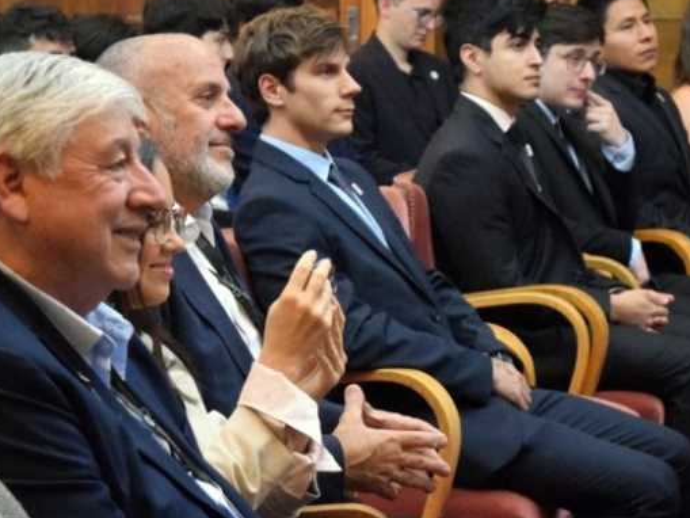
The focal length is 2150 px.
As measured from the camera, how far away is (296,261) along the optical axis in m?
4.27

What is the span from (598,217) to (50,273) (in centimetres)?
350

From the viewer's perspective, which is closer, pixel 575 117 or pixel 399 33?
pixel 575 117

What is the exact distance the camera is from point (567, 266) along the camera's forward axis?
5.38 meters

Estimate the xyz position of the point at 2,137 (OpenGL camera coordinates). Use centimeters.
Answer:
(-41, 14, -255)

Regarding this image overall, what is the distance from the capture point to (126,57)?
372 cm

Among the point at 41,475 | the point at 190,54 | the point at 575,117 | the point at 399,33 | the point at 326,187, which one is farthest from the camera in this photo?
the point at 399,33

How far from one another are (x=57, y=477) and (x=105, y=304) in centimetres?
60

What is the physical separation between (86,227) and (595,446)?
199 centimetres

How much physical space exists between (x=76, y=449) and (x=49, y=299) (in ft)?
0.70

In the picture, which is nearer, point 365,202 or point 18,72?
point 18,72

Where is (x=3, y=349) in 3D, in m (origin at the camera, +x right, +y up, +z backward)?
(-0.38, -0.10, -2.40)

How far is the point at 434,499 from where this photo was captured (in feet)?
13.1

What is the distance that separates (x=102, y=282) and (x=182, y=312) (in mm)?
843

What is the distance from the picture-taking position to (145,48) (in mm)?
3710

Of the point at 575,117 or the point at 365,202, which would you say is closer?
the point at 365,202

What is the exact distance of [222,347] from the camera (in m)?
3.48

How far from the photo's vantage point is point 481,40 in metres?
5.43

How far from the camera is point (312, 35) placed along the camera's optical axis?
4.61m

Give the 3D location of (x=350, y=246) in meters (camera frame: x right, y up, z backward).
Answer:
(0.01, 0.03, -4.43)

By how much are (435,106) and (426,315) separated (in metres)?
2.68

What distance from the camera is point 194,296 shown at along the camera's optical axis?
3527mm

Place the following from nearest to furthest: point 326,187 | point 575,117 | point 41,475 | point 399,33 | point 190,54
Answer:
1. point 41,475
2. point 190,54
3. point 326,187
4. point 575,117
5. point 399,33
